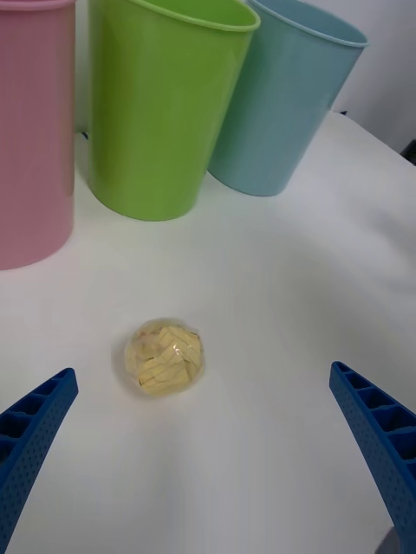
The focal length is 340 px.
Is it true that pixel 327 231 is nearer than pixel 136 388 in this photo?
No

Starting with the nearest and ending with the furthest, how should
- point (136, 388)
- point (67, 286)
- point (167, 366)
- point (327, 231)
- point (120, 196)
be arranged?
point (167, 366), point (136, 388), point (67, 286), point (120, 196), point (327, 231)

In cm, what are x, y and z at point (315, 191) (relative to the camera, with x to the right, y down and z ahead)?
(18.9, -15.3, 59.5)

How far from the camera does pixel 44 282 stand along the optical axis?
1.120 ft

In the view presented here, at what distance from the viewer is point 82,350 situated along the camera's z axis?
0.987 feet

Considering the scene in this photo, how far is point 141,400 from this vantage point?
28.4 centimetres

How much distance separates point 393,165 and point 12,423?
2.854 feet

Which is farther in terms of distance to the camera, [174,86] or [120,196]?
[120,196]

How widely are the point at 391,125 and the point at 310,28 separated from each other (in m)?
0.780

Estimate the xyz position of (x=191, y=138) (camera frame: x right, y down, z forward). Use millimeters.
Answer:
(-17, -150, 363)

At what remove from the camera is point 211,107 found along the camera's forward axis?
1.133 feet

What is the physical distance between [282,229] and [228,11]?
270mm

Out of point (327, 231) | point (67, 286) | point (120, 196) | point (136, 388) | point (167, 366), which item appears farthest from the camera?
point (327, 231)

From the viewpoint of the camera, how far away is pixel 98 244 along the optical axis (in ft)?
1.285

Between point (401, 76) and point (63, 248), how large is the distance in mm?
1021

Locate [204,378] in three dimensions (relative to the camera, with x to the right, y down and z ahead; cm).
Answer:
(-0.2, 9.2, 31.1)

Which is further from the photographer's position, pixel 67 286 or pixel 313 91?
pixel 313 91

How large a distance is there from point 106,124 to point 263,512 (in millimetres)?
386

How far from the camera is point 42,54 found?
0.219 metres

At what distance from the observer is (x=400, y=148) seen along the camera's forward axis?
129.3cm

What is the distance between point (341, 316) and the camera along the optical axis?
41.0 cm

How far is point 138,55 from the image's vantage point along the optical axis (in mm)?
293

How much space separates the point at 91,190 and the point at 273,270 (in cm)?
26.0
